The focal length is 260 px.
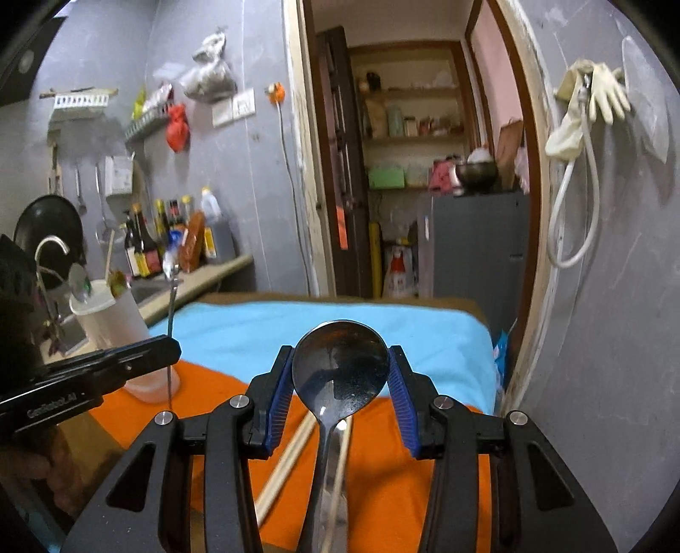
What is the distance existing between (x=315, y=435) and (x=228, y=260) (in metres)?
0.71

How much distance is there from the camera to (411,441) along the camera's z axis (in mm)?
71

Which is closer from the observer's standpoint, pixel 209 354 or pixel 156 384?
pixel 156 384

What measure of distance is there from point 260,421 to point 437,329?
0.875ft

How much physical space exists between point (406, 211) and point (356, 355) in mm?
1890

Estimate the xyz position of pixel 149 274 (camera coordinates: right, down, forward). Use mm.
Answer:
(-650, -36, 736)

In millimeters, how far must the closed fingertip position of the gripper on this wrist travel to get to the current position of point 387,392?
133

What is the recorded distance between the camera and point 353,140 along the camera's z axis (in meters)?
1.35

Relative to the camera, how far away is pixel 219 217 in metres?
0.74

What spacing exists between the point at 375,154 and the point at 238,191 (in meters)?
1.40

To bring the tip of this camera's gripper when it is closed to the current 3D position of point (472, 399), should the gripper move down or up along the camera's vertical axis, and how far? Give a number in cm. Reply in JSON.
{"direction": "down", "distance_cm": 7.5}

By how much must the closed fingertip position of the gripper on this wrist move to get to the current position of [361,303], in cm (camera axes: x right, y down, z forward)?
(3.3, -1.0, 23.0)

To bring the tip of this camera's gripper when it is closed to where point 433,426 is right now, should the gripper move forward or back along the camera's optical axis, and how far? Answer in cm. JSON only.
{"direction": "back", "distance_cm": 5.9}

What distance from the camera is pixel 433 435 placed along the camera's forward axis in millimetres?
67

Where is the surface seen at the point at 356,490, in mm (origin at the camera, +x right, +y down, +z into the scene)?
(14, 148, 144)

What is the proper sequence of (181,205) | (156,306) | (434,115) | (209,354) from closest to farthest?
(209,354) → (156,306) → (181,205) → (434,115)

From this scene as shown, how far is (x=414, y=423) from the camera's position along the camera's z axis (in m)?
0.07

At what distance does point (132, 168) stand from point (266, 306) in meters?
0.92

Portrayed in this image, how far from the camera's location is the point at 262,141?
686 mm

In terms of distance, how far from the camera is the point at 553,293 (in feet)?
1.96

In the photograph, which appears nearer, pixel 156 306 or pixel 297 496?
pixel 297 496

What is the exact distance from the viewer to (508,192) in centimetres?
88.0

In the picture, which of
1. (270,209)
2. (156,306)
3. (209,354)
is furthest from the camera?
(270,209)

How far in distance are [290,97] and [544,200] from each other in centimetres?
80.0

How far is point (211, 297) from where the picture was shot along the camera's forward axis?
47.1cm

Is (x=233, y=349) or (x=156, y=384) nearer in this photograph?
(x=156, y=384)

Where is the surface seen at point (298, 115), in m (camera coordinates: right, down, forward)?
(-0.114, -0.493, 0.640)
